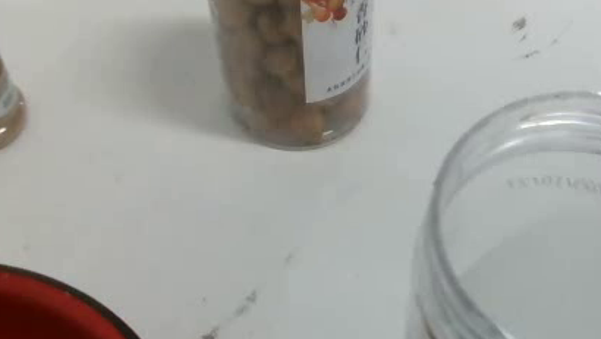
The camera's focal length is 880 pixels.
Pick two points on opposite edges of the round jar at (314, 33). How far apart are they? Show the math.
True size ≈ 5.9 cm
Edges: (217, 33), (371, 33)
Apparent size = 371 − 217 = 154 px
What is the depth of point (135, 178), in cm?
36.8
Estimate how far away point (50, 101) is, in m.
0.385
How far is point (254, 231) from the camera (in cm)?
35.8
